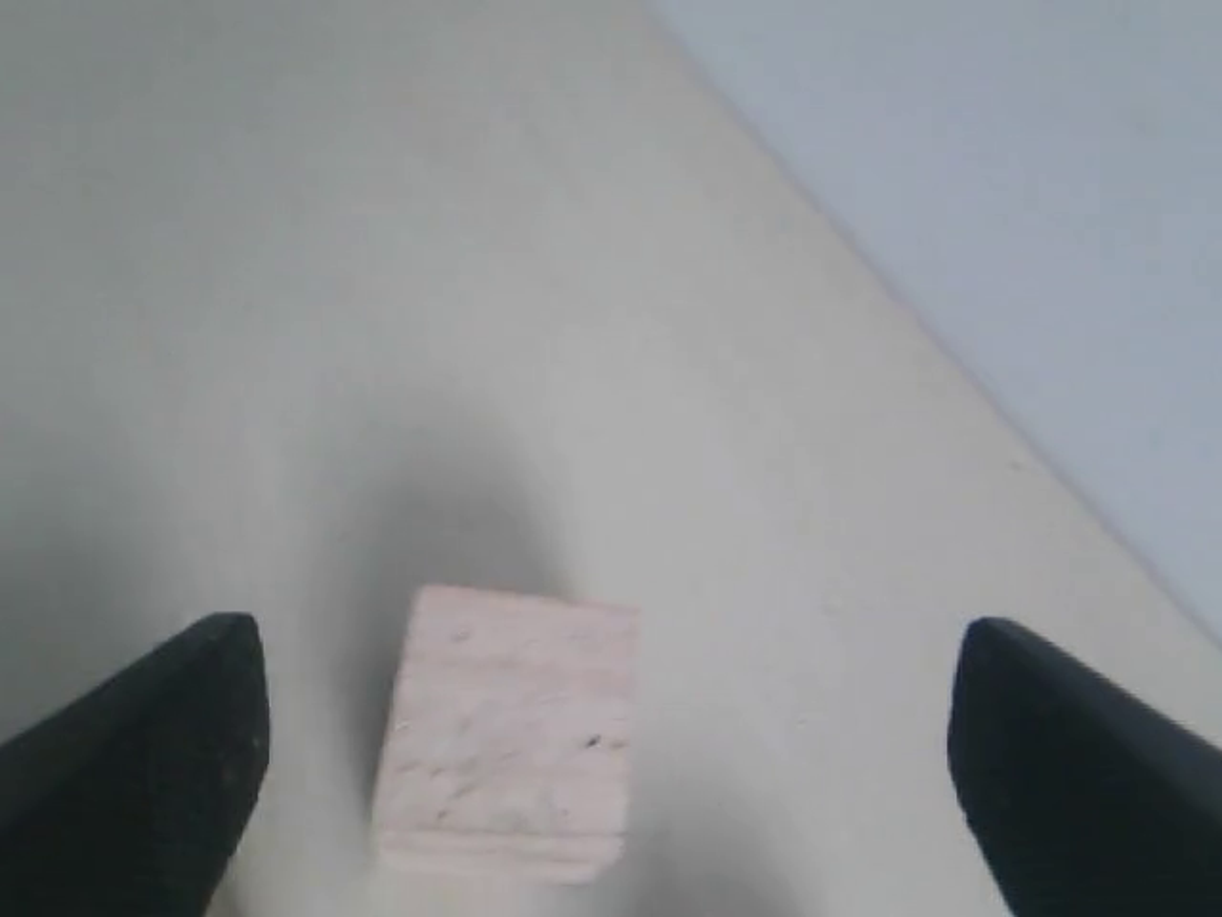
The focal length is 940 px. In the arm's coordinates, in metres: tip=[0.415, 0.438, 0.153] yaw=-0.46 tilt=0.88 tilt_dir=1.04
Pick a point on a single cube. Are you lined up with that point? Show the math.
Single cube: at (506, 755)
Spot straight below the gripper: (548, 808)
Error right in the picture ≈ -0.010 m
Error up in the picture ≈ 0.012 m
Picture right, in the arm's axes = (cos(yaw), sin(yaw)) = (cos(-0.46), sin(-0.46)) = (0.896, -0.444)
Picture up, in the arm's axes = (-sin(yaw), cos(yaw)) = (0.444, 0.896)
Move = error right × picture right + error up × picture up = -0.010 × (0.896, -0.444) + 0.012 × (0.444, 0.896) = (-0.004, 0.015) m
Goal = tip + move = (0.415, 0.438) + (-0.004, 0.015) = (0.411, 0.453) m
Length of the move = √((-0.004)² + 0.015²) = 0.016 m
Lined up (within 0.02 m)? 0.016 < 0.02, so yes
